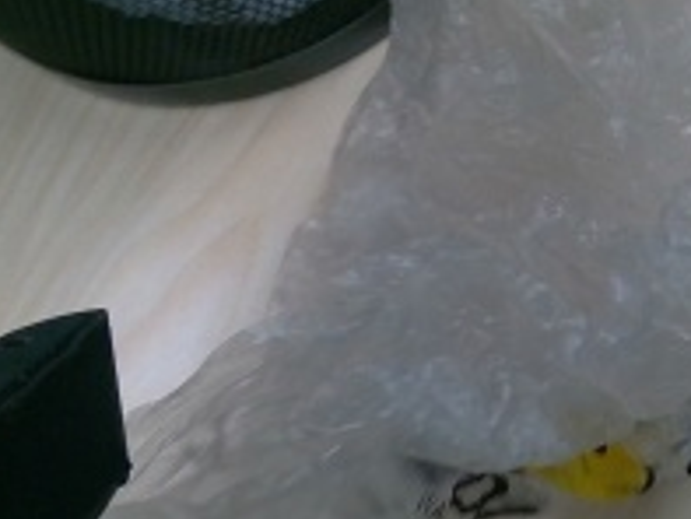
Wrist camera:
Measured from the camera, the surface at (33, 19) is 0.19 m away.
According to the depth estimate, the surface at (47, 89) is 0.24 m from the camera.
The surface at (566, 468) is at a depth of 0.16 m.
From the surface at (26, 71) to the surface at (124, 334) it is 0.09 m.
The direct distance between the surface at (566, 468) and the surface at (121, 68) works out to 0.15 m.
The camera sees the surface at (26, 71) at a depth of 0.24 m.
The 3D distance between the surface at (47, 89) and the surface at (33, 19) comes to 0.05 m.
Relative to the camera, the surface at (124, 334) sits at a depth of 0.21 m.
